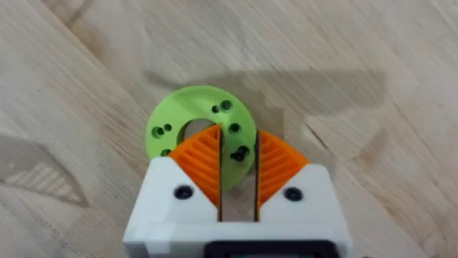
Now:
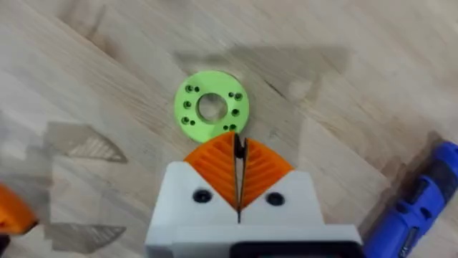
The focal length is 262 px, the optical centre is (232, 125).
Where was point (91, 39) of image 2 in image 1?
[71, 27]
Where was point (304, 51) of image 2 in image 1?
[367, 92]
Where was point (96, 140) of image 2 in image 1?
[49, 168]
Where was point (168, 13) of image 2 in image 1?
[185, 8]
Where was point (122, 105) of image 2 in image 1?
[95, 124]
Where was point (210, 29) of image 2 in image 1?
[240, 40]
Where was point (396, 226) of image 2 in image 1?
out of view
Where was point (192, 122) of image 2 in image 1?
hidden
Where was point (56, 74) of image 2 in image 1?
[11, 65]
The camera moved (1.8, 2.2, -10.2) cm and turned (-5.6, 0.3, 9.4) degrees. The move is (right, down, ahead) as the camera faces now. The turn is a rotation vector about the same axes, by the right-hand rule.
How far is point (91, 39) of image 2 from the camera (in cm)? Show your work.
In image 1: (71, 27)
Lens distortion: small
Corrected for the turn = (71, 27) rotated by (5.6, -0.3, -9.4) degrees = (46, 26)
Shift in x = 46 − 91 = -45 px
Pixels from centre = 46 − 232 = -186 px
Depth = (focal length × move right − pixels from centre × move ahead) / shift = (262 × 1.8 − (-186) × (-10.2)) / (-45) = (471.6 − 1897.2) / (-45) = -1425.6 / (-45) = 31.7 cm
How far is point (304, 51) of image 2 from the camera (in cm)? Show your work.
In image 1: (367, 92)
Lens distortion: small
Corrected for the turn = (367, 92) rotated by (5.6, -0.3, -9.4) degrees = (359, 44)
Shift in x = 359 − 304 = 55 px
Pixels from centre = 359 − 232 = 127 px
Depth = (focal length × move right − pixels from centre × move ahead) / shift = (262 × 1.8 − 127 × (-10.2)) / 55 = (471.6 − (-1295.4)) / 55 = 1767 / 55 = 32.1 cm
